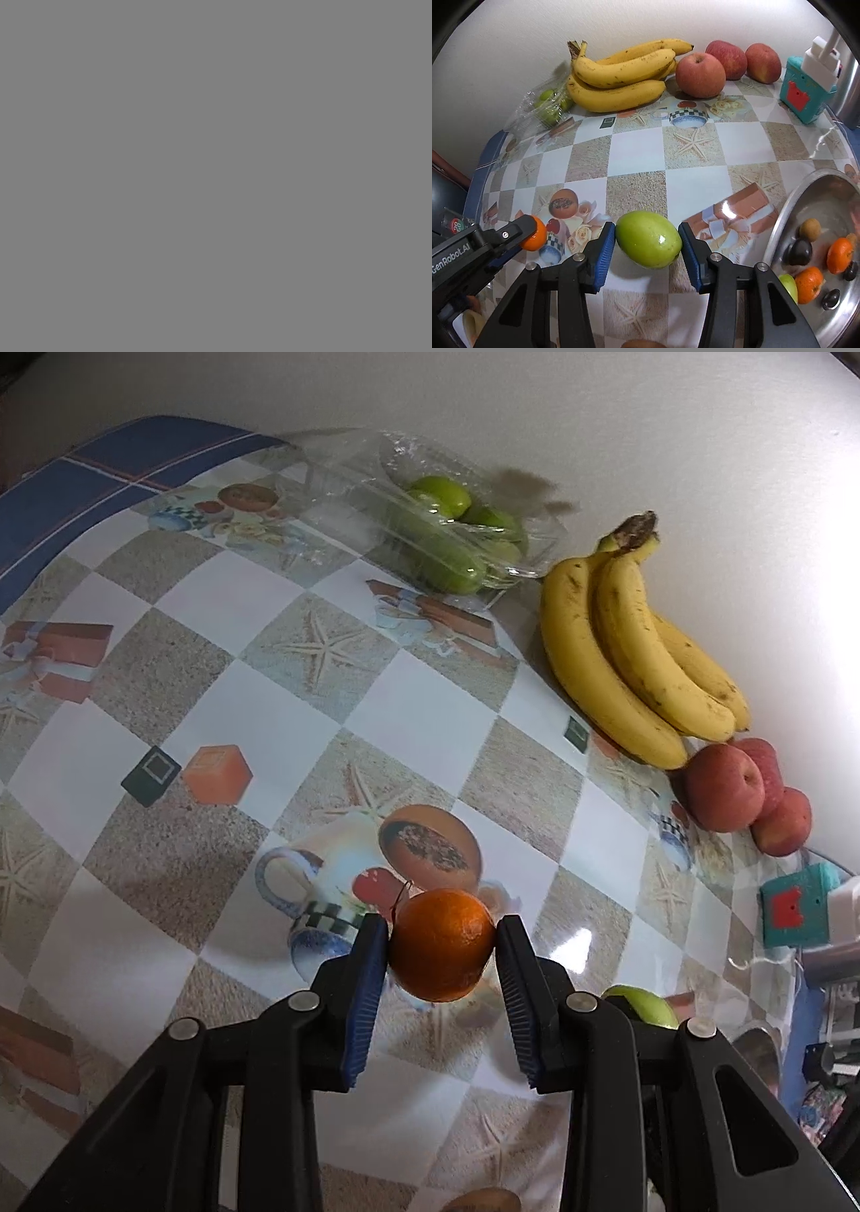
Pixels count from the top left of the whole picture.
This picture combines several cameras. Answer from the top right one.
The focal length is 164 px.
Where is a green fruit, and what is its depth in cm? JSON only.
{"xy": [648, 246], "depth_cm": 9.6}
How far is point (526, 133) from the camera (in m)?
0.303
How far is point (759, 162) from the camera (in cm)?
14.9
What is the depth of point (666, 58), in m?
0.177
